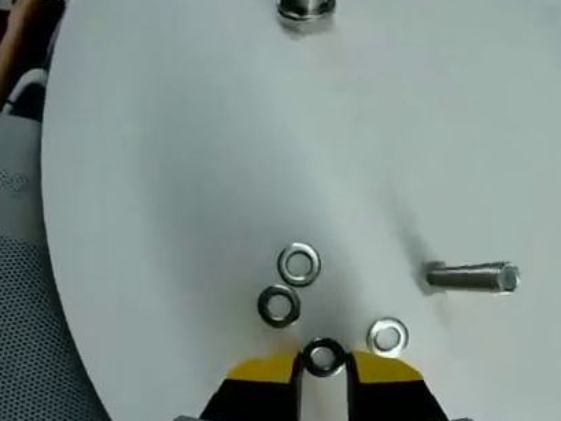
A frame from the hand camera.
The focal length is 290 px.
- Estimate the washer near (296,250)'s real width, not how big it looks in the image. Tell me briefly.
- It measures about 1.8 cm.
